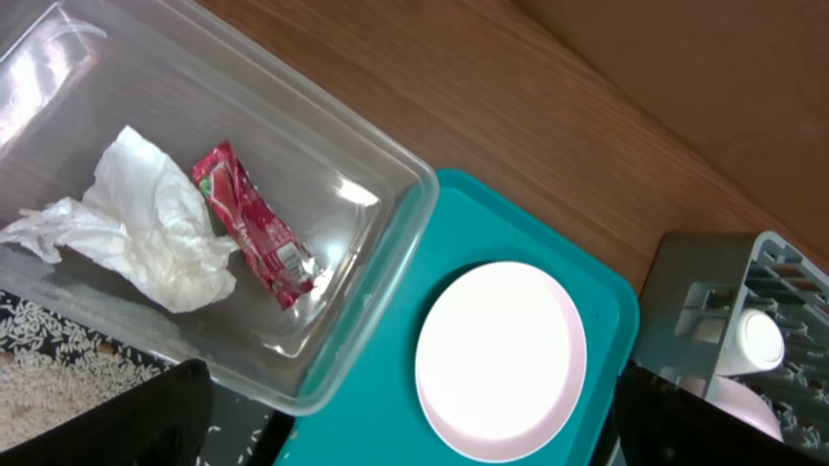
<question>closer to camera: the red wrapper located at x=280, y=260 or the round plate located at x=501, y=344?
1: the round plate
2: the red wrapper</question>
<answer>2: the red wrapper</answer>
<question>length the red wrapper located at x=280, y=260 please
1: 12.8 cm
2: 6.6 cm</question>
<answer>1: 12.8 cm</answer>
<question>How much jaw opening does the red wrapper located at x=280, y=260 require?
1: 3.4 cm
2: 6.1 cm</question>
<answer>1: 3.4 cm</answer>
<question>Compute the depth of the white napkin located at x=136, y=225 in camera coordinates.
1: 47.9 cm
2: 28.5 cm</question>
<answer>2: 28.5 cm</answer>
